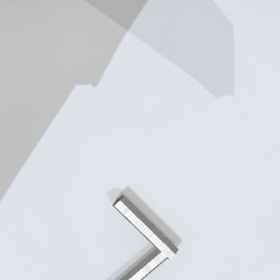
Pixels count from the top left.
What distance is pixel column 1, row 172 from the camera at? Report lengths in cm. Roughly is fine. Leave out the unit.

17

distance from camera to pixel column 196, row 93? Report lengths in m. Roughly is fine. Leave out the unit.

0.16

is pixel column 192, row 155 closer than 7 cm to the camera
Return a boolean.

false

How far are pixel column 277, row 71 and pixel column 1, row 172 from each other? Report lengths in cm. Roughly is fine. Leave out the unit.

8

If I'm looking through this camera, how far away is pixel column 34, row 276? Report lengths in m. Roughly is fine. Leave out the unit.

0.18

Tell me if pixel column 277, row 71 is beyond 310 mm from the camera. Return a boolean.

false

